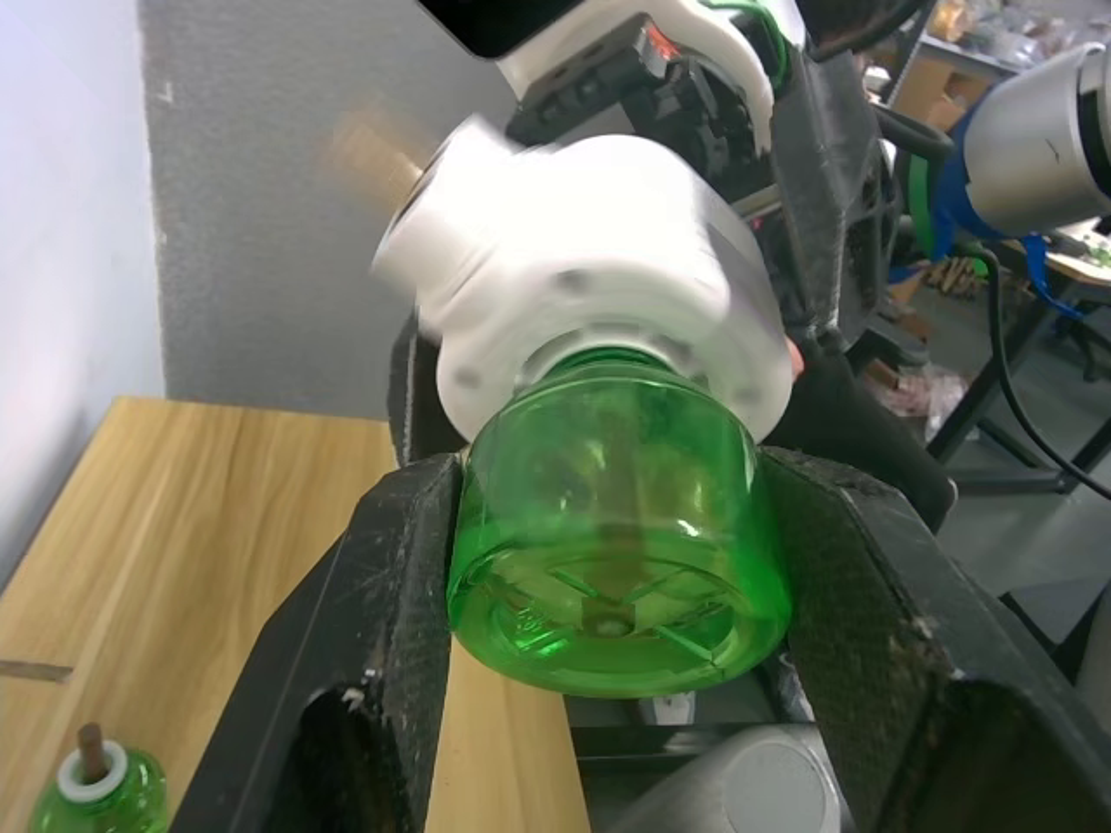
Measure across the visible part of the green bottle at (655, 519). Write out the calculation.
Real size ≈ 4.1 cm
Endpoints: (451, 560), (766, 497)
Apparent size = √((766 - 451)² + (560 - 497)²) = 321 px
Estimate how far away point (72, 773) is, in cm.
28.4
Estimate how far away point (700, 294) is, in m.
0.099
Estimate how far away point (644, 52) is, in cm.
12.8
